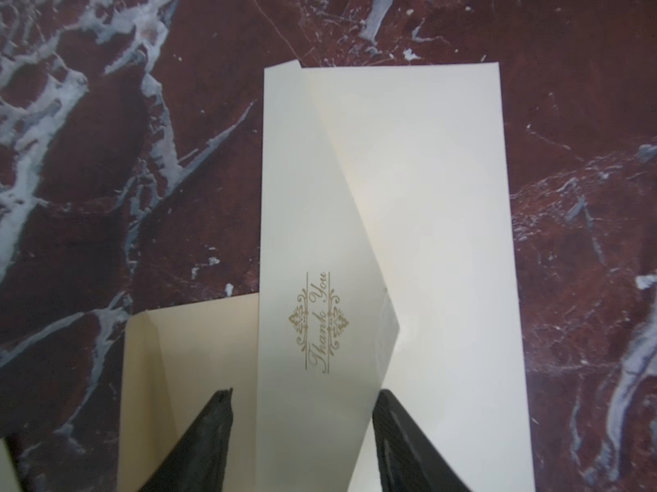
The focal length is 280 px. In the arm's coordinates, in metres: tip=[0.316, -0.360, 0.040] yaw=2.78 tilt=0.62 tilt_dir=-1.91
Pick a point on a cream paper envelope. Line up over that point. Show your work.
Cream paper envelope: at (327, 332)
Spot straight below the gripper: (301, 379)
Offset right in the image ≈ 0.011 m
Offset up in the image ≈ 0.018 m
Image right, in the arm's axes = (cos(yaw), sin(yaw)) = (cos(2.78), sin(2.78)) = (-0.935, 0.354)
Image up, in the arm's axes = (-sin(yaw), cos(yaw)) = (-0.354, -0.935)
Move = offset right × image right + offset up × image up = 0.011 × (-0.935, 0.354) + 0.018 × (-0.354, -0.935) = (-0.017, -0.013) m
Target = tip + move = (0.316, -0.360) + (-0.017, -0.013) = (0.299, -0.373) m
Distance to move = √((-0.017)² + (-0.013)²) = 0.021 m
Lined up already (within 0.02 m)? 0.021 ≥ 0.02, so no
